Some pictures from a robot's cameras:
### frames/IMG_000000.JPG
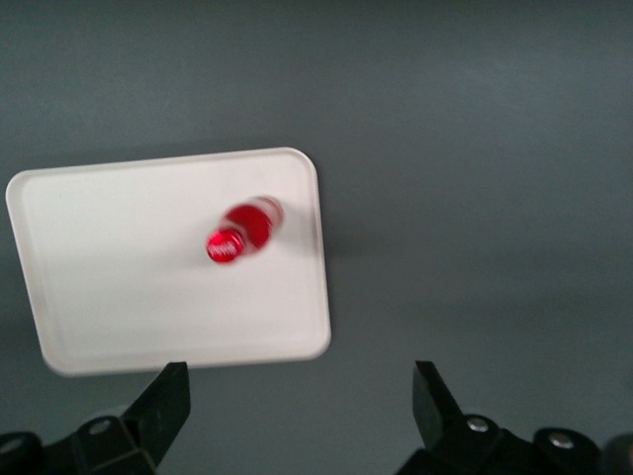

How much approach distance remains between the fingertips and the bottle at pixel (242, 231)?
0.167 meters

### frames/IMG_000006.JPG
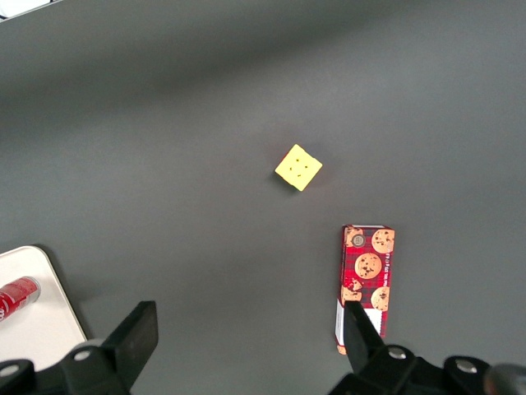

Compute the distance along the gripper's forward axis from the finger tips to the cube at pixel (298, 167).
0.373 meters

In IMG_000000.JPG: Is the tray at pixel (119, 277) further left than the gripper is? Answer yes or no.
yes

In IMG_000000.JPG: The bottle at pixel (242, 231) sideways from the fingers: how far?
left by 0.056 meters

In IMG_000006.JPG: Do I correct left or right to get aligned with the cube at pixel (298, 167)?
right

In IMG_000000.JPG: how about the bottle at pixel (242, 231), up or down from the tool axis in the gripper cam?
up

